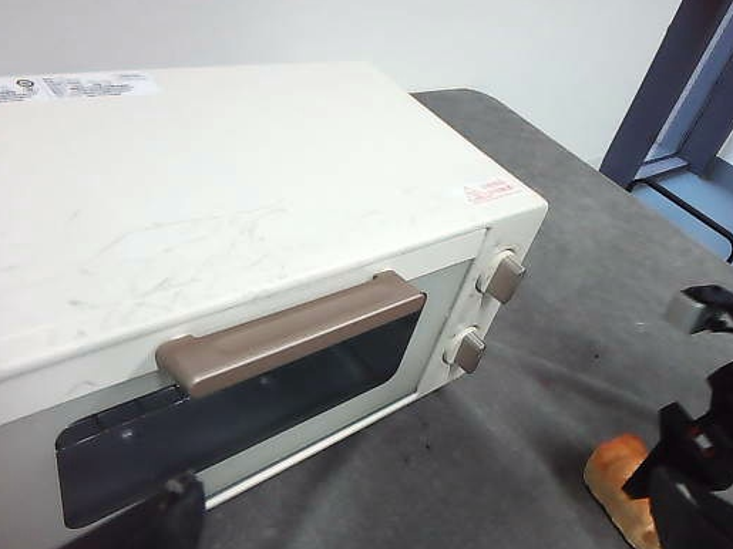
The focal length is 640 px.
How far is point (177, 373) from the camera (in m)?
0.261
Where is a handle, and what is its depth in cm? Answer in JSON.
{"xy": [292, 333], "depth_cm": 29.3}
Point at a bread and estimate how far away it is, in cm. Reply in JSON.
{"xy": [618, 484], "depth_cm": 51.1}
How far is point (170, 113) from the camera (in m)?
0.379
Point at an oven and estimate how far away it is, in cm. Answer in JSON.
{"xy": [221, 192], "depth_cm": 33.4}
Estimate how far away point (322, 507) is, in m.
0.455
